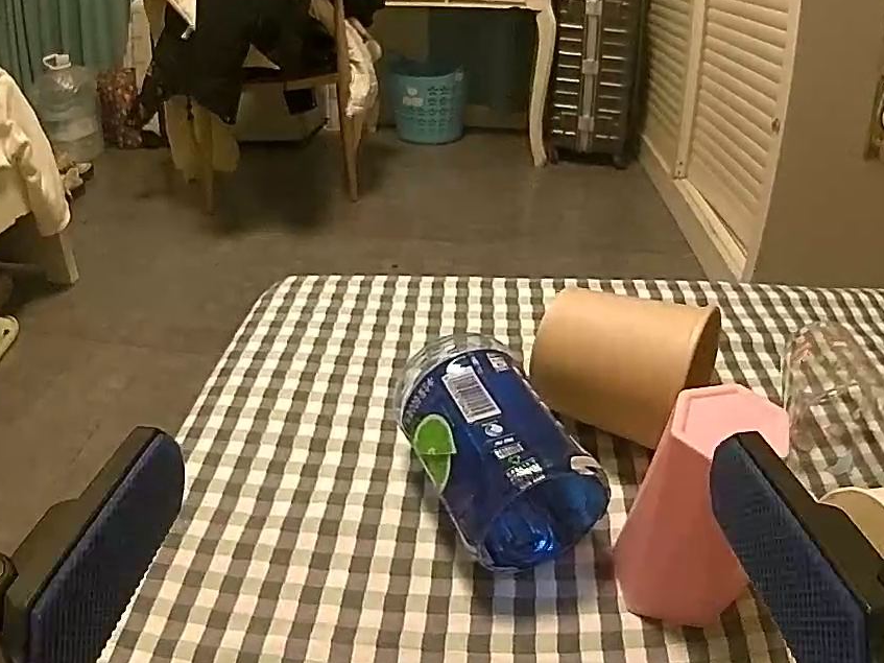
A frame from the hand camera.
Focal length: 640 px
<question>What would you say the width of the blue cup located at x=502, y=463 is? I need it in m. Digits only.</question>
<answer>0.062</answer>
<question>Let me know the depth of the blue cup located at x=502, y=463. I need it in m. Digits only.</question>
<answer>0.256</answer>
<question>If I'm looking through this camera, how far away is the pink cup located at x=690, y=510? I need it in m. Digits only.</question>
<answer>0.215</answer>
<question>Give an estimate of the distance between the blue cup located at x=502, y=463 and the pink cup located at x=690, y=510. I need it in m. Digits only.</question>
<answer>0.080</answer>
